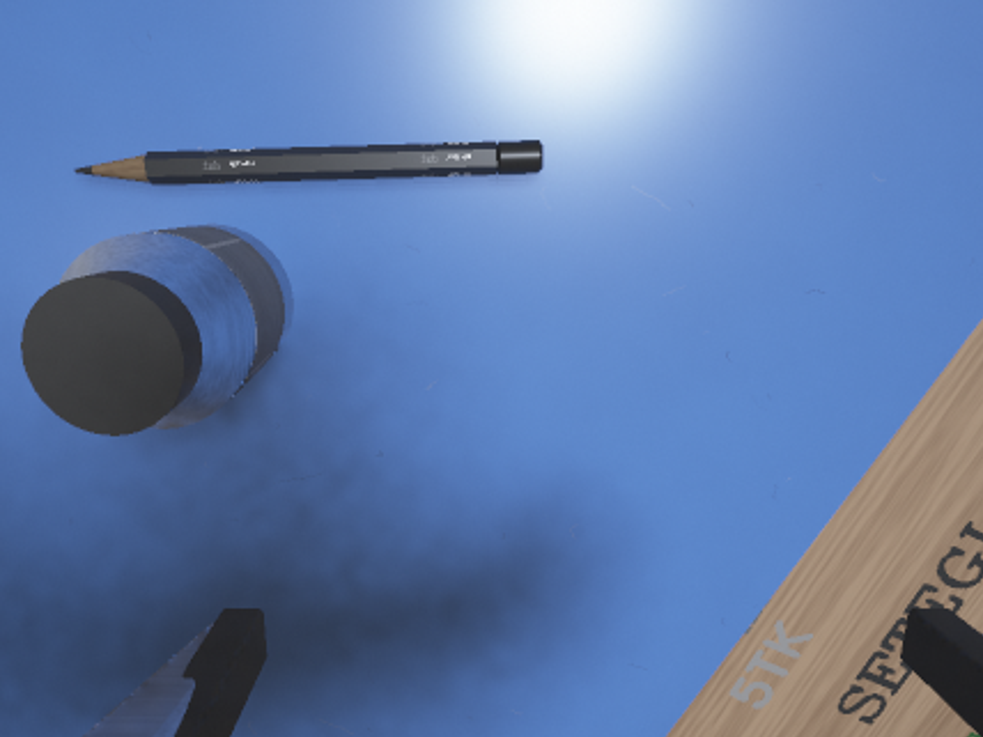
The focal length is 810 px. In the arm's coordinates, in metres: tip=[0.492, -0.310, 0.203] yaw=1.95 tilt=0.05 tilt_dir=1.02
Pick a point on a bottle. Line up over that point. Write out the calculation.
Bottle: pixel (157, 329)
Going straight down, the gripper lands at: (503, 397)
Gap right in the image ≈ -0.072 m
Gap up in the image ≈ 0.034 m
Image right, in the arm's axes = (cos(yaw), sin(yaw)) = (cos(1.95), sin(1.95)) = (-0.370, 0.929)
Image up, in the arm's axes = (-sin(yaw), cos(yaw)) = (-0.929, -0.370)
Move = gap right × image right + gap up × image up = -0.072 × (-0.370, 0.929) + 0.034 × (-0.929, -0.370) = (-0.005, -0.079) m
New position = tip + move = (0.492, -0.310) + (-0.005, -0.079) = (0.487, -0.389) m
Distance to move = √((-0.005)² + (-0.079)²) = 0.079 m
Lined up to begin with (within 0.02 m)? 0.079 ≥ 0.02, so no
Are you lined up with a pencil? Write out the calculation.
Pencil: pixel (327, 164)
Going straight down, the gripper lands at: (503, 397)
Gap right in the image ≈ -0.049 m
Gap up in the image ≈ 0.065 m
Image right, in the arm's axes = (cos(yaw), sin(yaw)) = (cos(1.95), sin(1.95)) = (-0.370, 0.929)
Image up, in the arm's axes = (-sin(yaw), cos(yaw)) = (-0.929, -0.370)
Move = gap right × image right + gap up × image up = -0.049 × (-0.370, 0.929) + 0.065 × (-0.929, -0.370) = (-0.042, -0.070) m
New position = tip + move = (0.492, -0.310) + (-0.042, -0.070) = (0.450, -0.380) m
Distance to move = √((-0.042)² + (-0.070)²) = 0.082 m
Lined up (within 0.02 m)? 0.082 ≥ 0.02, so no
